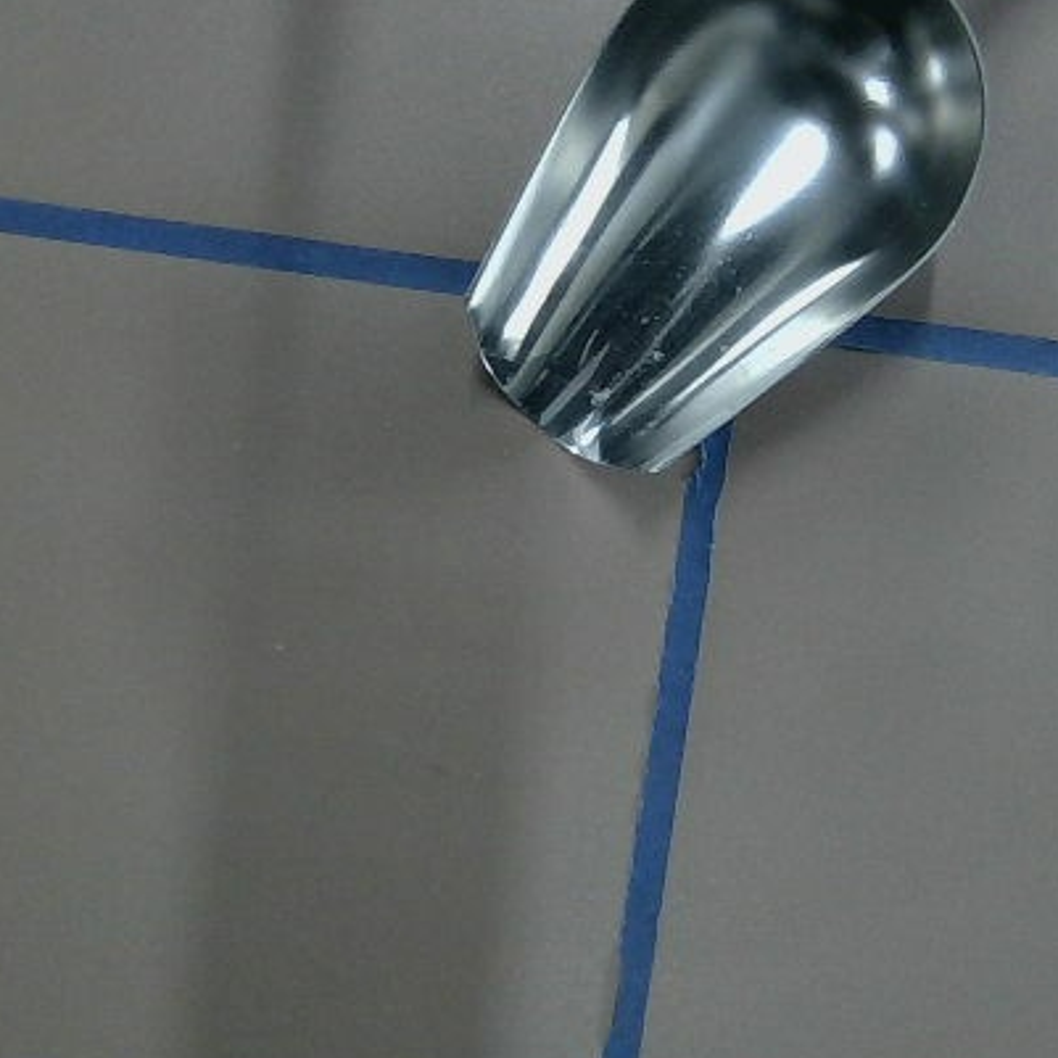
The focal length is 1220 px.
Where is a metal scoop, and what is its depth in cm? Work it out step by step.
Location: (758, 159)
Endpoints: (624, 18), (954, 216)
Apparent size = sqrt((954 - 624)^2 + (216 - 18)^2) = 385 px
Actual size ≈ 9.5 cm
Distance = focal length * actual size / apparent size = 1220 * 9.5 / 385 = 30.1 cm
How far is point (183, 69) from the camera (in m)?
0.350
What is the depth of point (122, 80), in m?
0.351
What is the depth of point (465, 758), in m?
0.343
